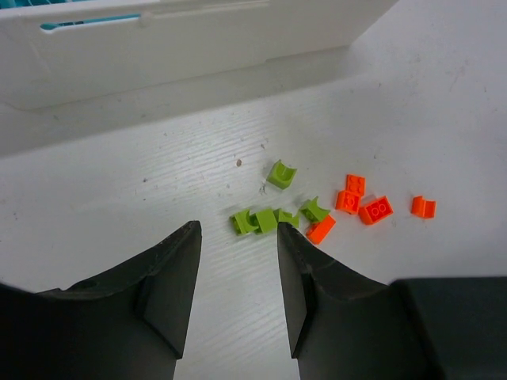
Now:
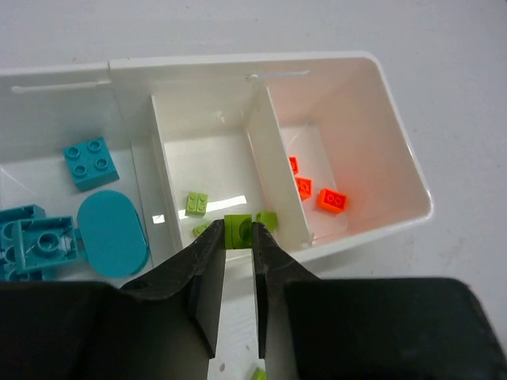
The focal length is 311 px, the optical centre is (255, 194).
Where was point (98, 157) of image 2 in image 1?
out of view
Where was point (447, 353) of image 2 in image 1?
on the gripper
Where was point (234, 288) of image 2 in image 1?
[243, 90]
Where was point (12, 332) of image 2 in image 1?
on the gripper
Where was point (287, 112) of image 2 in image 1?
out of view
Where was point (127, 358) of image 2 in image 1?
on the gripper
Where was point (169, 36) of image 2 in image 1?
out of view
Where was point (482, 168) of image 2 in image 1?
out of view
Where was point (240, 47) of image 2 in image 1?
out of view
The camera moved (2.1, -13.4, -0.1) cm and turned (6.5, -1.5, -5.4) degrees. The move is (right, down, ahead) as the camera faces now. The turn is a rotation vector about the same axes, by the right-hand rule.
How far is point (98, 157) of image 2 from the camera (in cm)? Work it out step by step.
Match in image 1: out of view, so can't triangulate
Estimated depth: about 23.6 cm
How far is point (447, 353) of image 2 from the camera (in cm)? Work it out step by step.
Match in image 1: it moves with the camera, so can't triangulate
Estimated depth: about 2.9 cm
